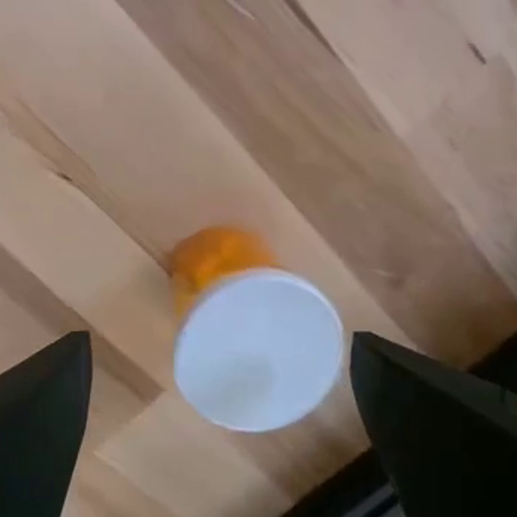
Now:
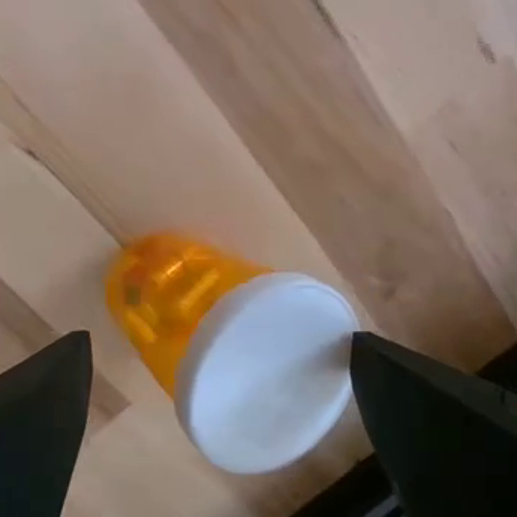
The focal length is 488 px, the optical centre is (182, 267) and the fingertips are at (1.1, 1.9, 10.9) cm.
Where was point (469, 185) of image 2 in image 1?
[469, 178]
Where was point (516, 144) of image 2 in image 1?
[513, 137]
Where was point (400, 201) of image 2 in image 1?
[402, 198]
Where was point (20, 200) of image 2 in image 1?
[61, 219]
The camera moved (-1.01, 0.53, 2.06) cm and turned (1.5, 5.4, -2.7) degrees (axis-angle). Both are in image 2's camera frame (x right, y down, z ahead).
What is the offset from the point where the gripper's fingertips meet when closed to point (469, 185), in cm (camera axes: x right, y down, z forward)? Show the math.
Same point in image 1: (469, 178)
Lens distortion: small
Without the rotation = (469, 178) rotated by (-1.5, -5.4, 2.7) degrees = (413, 207)
Shift in x = 413 - 469 = -56 px
Pixels from centre = 413 - 182 = 231 px
Depth = (focal length * move right - pixels from centre * move ahead) / shift = (488 * (-1.01) - 231 * 2.06) / (-56) = (-492.88 - 475.86) / (-56) = -968.74 / (-56) = 17.3 cm
Right of the camera ≈ 10.3 cm
Down from the camera ≈ -3.0 cm
Offset = (right, down, depth) - fingertips = (10.3, -3.0, 17.3) - (1.1, 1.9, 10.9) = (9.2, -4.9, 6.4) cm
If I closed now, would that point be between the fingertips? no
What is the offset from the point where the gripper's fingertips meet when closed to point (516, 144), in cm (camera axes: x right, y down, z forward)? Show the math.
Same point in image 1: (513, 137)
Lens distortion: small
Without the rotation = (513, 137) rotated by (-1.5, -5.4, 2.7) degrees = (453, 171)
Shift in x = 453 - 516 = -63 px
Pixels from centre = 453 - 182 = 271 px
Depth = (focal length * move right - pixels from centre * move ahead) / shift = (488 * (-1.01) - 271 * 2.06) / (-63) = (-492.88 - 558.26) / (-63) = -1051.14 / (-63) = 16.7 cm
Right of the camera ≈ 11.6 cm
Down from the camera ≈ -4.3 cm
Offset = (right, down, depth) - fingertips = (11.6, -4.3, 16.7) - (1.1, 1.9, 10.9) = (10.5, -6.2, 5.8) cm
If I closed now, would that point be between the fingertips? no
